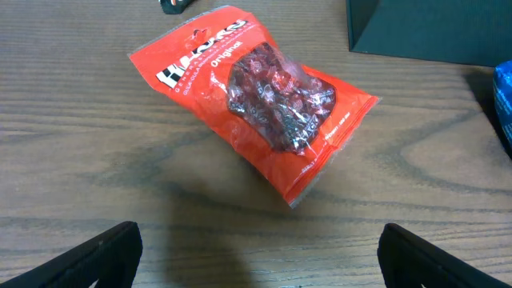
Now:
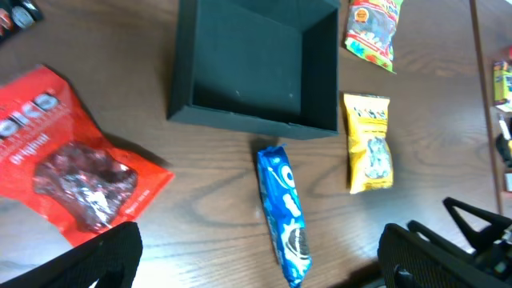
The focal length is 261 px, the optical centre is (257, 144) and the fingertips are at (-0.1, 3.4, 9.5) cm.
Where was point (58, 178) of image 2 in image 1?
[252, 82]
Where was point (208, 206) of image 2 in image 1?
[425, 156]
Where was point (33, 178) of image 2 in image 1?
[227, 85]
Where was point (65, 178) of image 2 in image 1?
[258, 83]
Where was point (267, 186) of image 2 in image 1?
out of view
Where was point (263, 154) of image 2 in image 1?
[505, 69]
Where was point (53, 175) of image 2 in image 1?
[246, 79]
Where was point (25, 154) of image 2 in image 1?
[221, 57]
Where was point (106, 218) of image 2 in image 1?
[305, 136]
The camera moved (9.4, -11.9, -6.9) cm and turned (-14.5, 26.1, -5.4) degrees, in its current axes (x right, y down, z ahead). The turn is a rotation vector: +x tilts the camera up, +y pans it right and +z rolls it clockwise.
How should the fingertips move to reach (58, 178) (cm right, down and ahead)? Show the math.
In image 1: (252, 82)
Lens distortion: small
With the camera's turn undone = (252, 82) rotated by (14.5, -26.1, 5.4) degrees = (126, -15)
Shift in y = -15 - 178 = -193 px
Pixels from centre = -15 - 144 = -159 px
Depth = (focal length * move down - pixels from centre * move ahead) / shift = (261 * (-11.9) - (-159) * (-6.9)) / (-193) = (-3105.9 - 1097.1) / (-193) = -4203 / (-193) = 21.8 cm
Right of the camera: about -16.9 cm
Down from the camera: about 2.9 cm
From the fingertips = (right, down, depth) - fingertips = (-16.9, 2.9, 21.8) - (-0.1, 3.4, 9.5) = (-16.8, -0.5, 12.3) cm
Is that point where the fingertips would close? no
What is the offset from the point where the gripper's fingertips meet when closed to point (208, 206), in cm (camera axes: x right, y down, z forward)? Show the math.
In image 1: (425, 156)
Lens distortion: small
With the camera's turn undone = (425, 156) rotated by (14.5, -26.1, 5.4) degrees = (290, 100)
Shift in y = 100 - 206 = -106 px
Pixels from centre = 100 - 144 = -44 px
Depth = (focal length * move down - pixels from centre * move ahead) / shift = (261 * (-11.9) - (-44) * (-6.9)) / (-106) = (-3105.9 - 303.6) / (-106) = -3409.5 / (-106) = 32.2 cm
Right of the camera = (x - centre x) * depth / focal length = (208 - 257) * 32.2 / 261 = -6.0 cm
Down from the camera = (y - centre y) * depth / focal length = (206 - 144) * 32.2 / 261 = 7.6 cm
From the fingertips = (right, down, depth) - fingertips = (-6.0, 7.6, 32.2) - (-0.1, 3.4, 9.5) = (-5.9, 4.2, 22.7) cm
Is that point where the fingertips would close? no
